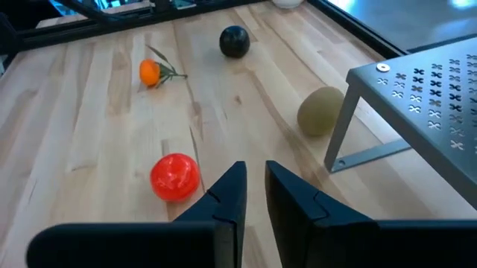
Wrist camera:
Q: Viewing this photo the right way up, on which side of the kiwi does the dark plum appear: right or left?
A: Left.
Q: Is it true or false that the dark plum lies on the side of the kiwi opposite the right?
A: True.
